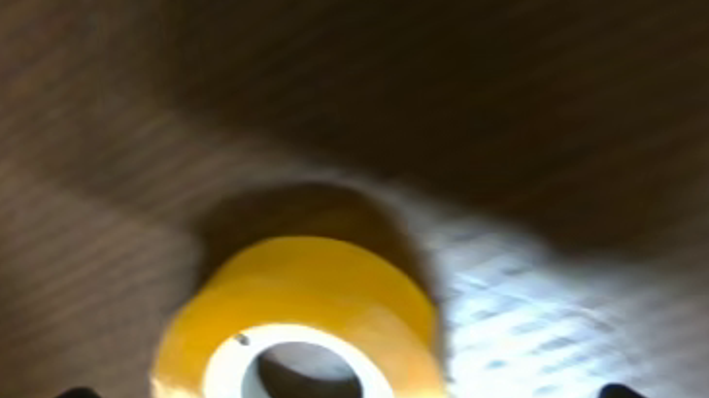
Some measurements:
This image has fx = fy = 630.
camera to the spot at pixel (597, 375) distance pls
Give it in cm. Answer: 12.3
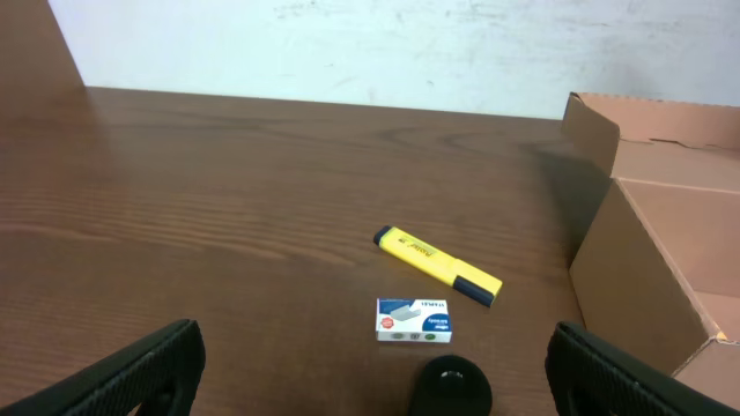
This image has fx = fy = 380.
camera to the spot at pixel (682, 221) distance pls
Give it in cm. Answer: 29.0
